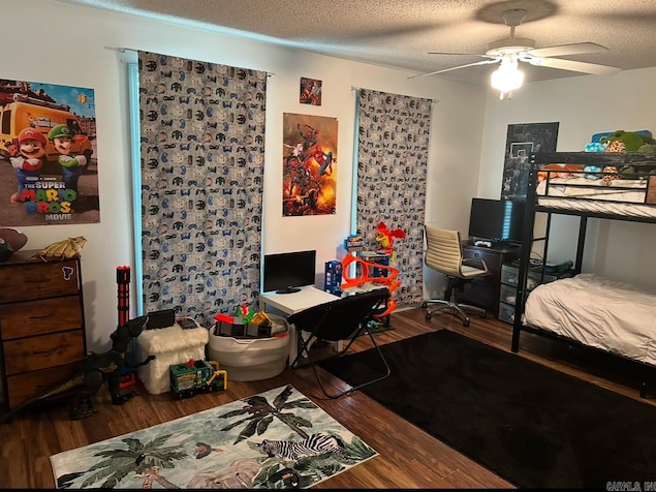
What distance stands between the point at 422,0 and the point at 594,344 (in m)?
2.81

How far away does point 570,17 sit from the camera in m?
2.76

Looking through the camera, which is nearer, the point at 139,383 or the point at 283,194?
the point at 139,383

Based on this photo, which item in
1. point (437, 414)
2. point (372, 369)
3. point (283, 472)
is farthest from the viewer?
point (372, 369)

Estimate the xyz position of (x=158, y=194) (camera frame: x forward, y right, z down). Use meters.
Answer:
(3.33, -1.25, -0.38)

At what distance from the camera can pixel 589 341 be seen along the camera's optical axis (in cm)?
353

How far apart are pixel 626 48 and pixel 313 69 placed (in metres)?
2.48

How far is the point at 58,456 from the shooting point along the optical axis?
95.7 inches

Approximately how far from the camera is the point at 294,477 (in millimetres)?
2345

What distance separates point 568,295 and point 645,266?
1164 millimetres

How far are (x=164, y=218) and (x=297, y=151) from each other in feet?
4.34

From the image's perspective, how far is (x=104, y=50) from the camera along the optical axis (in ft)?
10.1

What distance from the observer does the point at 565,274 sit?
178 inches

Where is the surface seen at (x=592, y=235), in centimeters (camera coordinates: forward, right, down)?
(459, 268, -11)

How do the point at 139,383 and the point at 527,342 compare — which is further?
the point at 527,342

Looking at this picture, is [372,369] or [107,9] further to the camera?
[372,369]

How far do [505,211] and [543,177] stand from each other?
124 centimetres

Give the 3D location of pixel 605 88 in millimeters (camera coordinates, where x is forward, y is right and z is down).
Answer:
(4409, 2709, -1536)

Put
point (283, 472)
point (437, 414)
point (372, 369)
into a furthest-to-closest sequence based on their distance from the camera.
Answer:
point (372, 369) → point (437, 414) → point (283, 472)

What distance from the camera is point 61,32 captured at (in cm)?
293

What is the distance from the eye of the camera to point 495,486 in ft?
7.69

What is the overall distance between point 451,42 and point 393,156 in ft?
4.61

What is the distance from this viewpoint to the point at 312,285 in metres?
4.18
